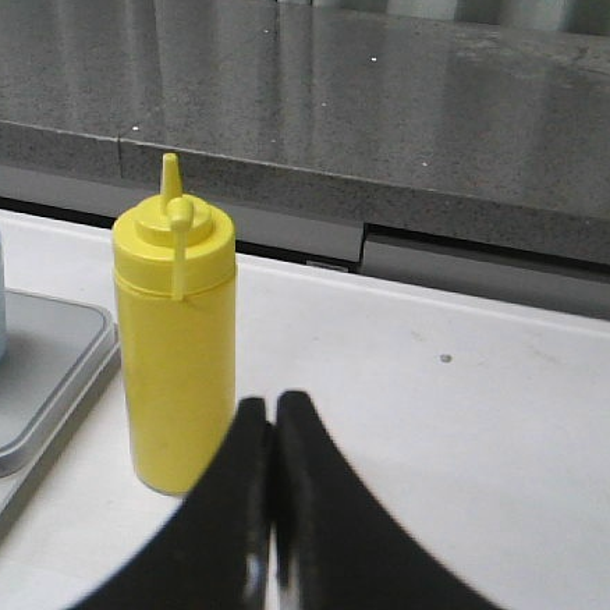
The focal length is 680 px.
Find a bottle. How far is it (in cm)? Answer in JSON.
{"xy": [173, 241], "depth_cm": 32.2}
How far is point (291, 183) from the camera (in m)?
0.577
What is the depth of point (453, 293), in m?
0.604
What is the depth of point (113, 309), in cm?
55.3
